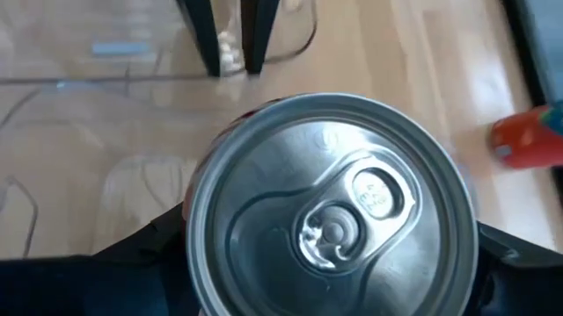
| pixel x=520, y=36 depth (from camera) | 39.8 centimetres |
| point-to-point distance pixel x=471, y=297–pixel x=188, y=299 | 7.0 centimetres |
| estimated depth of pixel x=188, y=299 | 7.7 centimetres |
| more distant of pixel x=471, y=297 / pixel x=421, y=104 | pixel x=421, y=104 |
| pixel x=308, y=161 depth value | 7.0 centimetres |
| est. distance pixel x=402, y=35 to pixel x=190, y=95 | 25.7 centimetres |
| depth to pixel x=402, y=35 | 34.3 centimetres |
